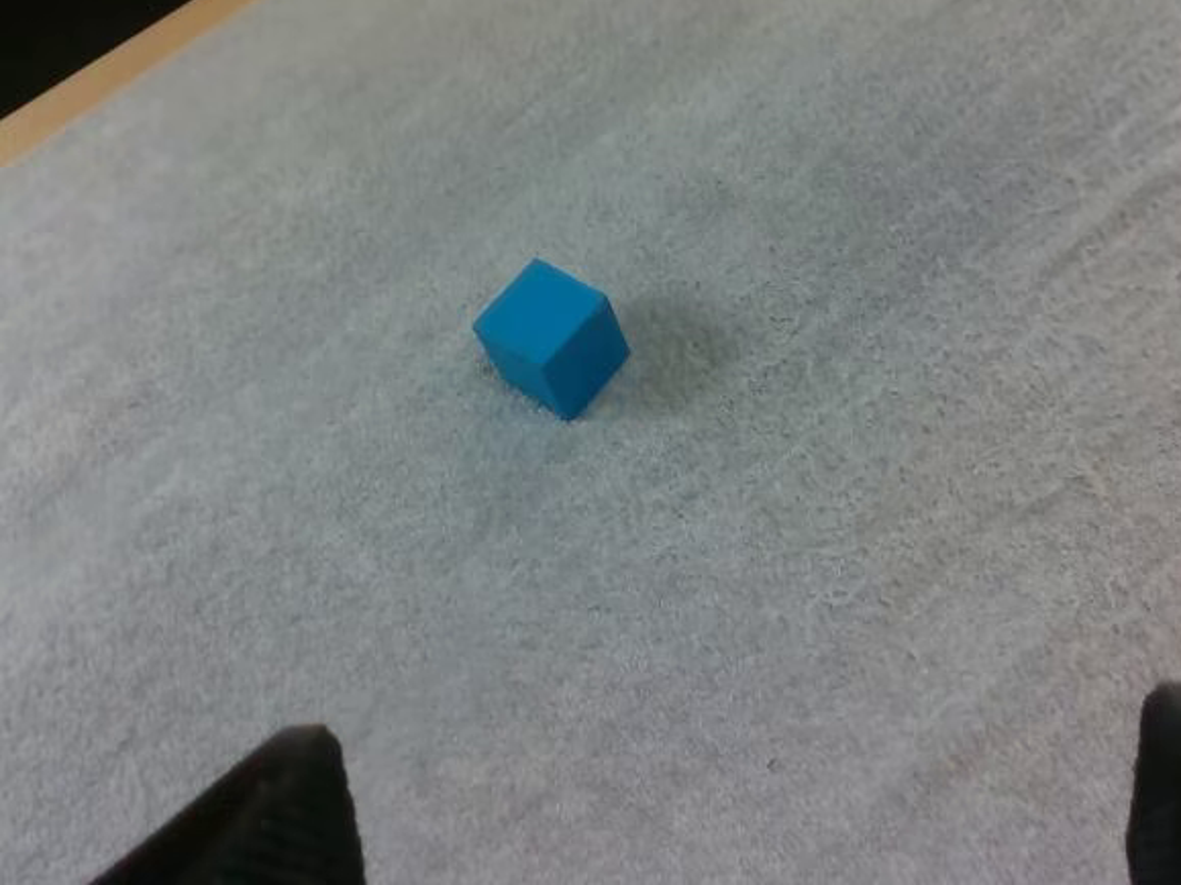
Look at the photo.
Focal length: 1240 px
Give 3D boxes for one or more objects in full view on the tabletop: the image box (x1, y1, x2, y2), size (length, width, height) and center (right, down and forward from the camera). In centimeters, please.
- blue cube: [473, 259, 628, 420]; [4.3, 4.2, 3.9]; [-1.4, -3.7, 49.6] cm

